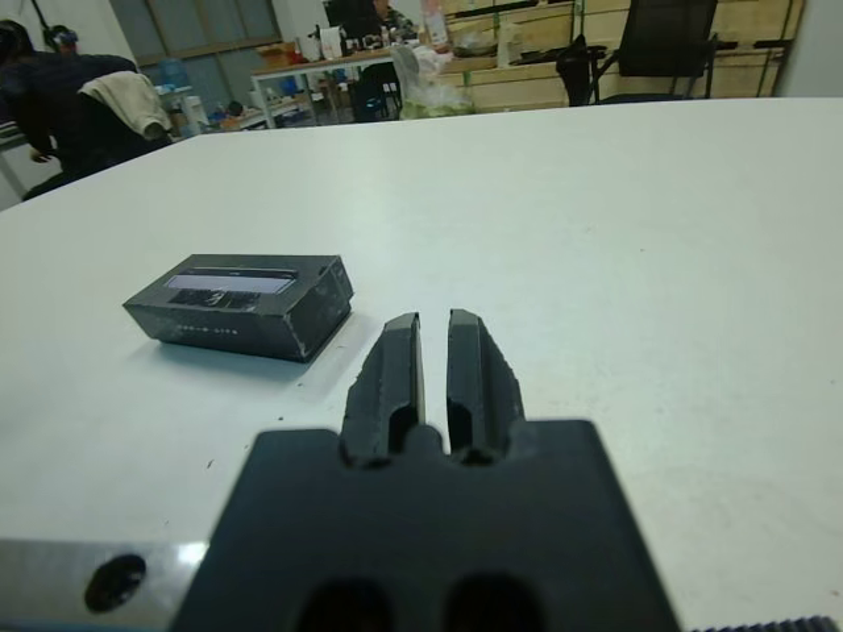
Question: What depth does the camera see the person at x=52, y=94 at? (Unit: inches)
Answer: The camera sees the person at x=52, y=94 at a depth of 57.2 inches.

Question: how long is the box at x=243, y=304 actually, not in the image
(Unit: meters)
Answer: Lengthwise, the box at x=243, y=304 comes in at around 0.128 meters.

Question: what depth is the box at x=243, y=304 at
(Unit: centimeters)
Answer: Seen from the camera, the box at x=243, y=304 lies at a depth of 19.5 centimeters.

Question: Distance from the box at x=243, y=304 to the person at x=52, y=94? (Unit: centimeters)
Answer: The Euclidean distance from the person at x=52, y=94 to the box at x=243, y=304 measures 210.3 centimeters.

